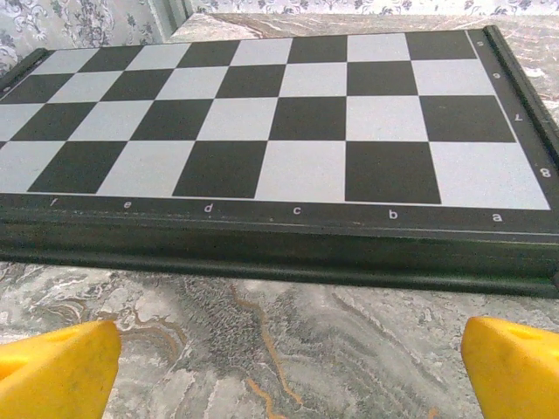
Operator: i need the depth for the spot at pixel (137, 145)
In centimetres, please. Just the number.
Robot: 18.7
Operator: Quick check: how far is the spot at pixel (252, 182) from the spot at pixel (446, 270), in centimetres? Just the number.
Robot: 9.7
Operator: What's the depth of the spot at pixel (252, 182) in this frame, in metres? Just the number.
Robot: 0.160
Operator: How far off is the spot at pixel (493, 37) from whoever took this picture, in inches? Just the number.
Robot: 8.6
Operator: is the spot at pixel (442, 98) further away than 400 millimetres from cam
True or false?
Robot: false
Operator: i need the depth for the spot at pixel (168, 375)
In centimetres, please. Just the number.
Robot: 14.9
